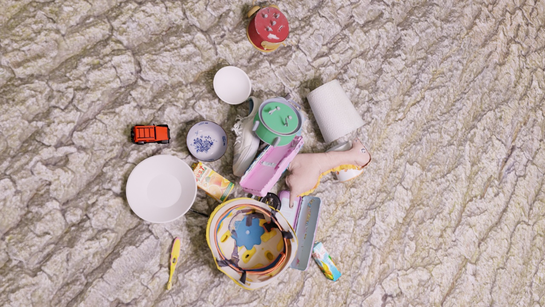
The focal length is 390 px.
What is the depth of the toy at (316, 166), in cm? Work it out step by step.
Edge pixels: (286, 186), (363, 144)
Physical size across the line of sight ≈ 25.3 cm
Size in the image = √((363 − 286)² + (186 − 144)²) = 88 px
Distance = focal length × physical size ÷ size in the image = 390 × 25.3 ÷ 88 = 112.1 cm
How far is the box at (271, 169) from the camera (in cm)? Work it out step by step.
Edge pixels: (297, 135), (252, 194)
Physical size across the line of sight ≈ 20.3 cm
Size in the image = √((297 − 252)² + (194 − 135)²) = 74 px
Distance = focal length × physical size ÷ size in the image = 390 × 20.3 ÷ 74 = 107.0 cm
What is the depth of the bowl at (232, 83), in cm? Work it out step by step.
Edge pixels: (232, 66), (232, 104)
Physical size across the line of sight ≈ 11.0 cm
Size in the image = 104 − 66 = 38 px
Distance = focal length × physical size ÷ size in the image = 390 × 11.0 ÷ 38 = 112.9 cm
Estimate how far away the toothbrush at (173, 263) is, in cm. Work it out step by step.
Edge pixels: (177, 236), (168, 290)
Physical size across the line of sight ≈ 14.0 cm
Size in the image = √((177 − 168)² + (290 − 236)²) = 55 px
Distance = focal length × physical size ÷ size in the image = 390 × 14.0 ÷ 55 = 99.3 cm
